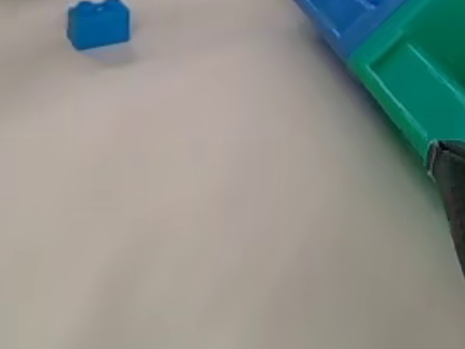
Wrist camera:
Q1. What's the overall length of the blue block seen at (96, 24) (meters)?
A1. 0.033 m.

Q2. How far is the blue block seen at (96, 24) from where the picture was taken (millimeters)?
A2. 352 mm.

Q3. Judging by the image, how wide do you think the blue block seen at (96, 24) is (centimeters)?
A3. 2.3 cm.

